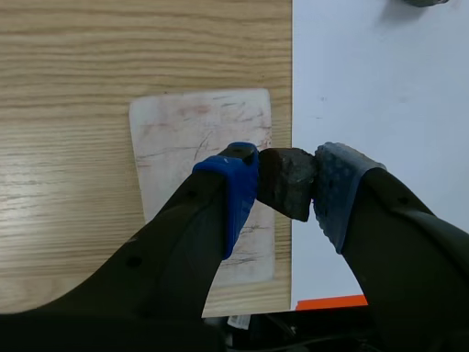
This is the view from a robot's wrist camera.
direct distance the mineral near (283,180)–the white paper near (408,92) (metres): 0.082
